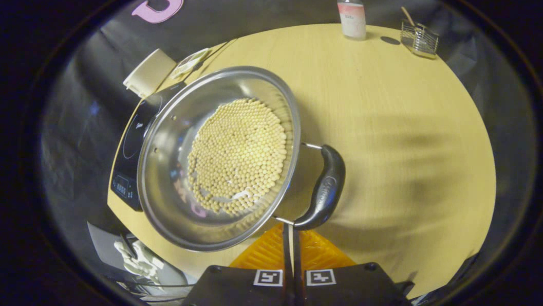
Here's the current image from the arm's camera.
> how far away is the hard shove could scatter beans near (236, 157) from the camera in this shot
Around 22.6cm.
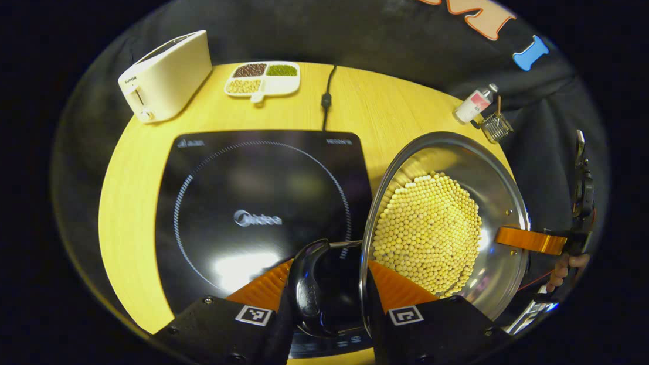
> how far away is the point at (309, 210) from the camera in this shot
Around 19.4cm.
